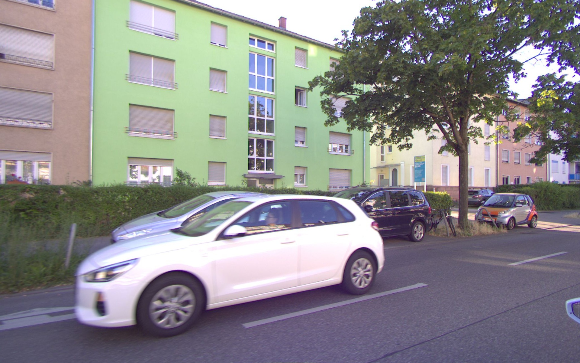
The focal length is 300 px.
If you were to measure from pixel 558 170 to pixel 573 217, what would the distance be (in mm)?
36368

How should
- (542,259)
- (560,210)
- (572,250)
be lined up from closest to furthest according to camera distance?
1. (542,259)
2. (572,250)
3. (560,210)

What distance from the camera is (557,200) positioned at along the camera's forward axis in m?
26.4

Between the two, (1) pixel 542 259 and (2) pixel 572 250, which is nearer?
(1) pixel 542 259

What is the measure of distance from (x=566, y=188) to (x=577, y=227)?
18.5m

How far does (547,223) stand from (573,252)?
935cm

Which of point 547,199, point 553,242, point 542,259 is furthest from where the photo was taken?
point 547,199

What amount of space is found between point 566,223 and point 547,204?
12587 mm

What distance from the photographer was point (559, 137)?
19.6 m

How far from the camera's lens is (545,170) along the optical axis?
42539mm

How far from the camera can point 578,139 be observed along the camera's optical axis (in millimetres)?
19890

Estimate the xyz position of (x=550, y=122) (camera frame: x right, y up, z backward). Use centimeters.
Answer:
(1679, 382, -1933)

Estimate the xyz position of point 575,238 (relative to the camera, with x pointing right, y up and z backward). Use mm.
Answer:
(9409, -1750, -9885)

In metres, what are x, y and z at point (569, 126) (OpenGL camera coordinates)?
(17.83, 3.51, -19.12)

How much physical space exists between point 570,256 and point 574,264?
1.11m

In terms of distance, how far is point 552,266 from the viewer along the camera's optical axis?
19.8ft

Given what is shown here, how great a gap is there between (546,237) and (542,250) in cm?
330

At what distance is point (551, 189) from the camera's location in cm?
2540

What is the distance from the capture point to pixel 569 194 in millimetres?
27410

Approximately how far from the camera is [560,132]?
20.5m

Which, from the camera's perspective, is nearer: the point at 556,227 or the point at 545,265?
the point at 545,265

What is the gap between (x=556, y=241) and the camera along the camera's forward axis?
929 cm

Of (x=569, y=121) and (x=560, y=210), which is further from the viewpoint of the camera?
(x=560, y=210)
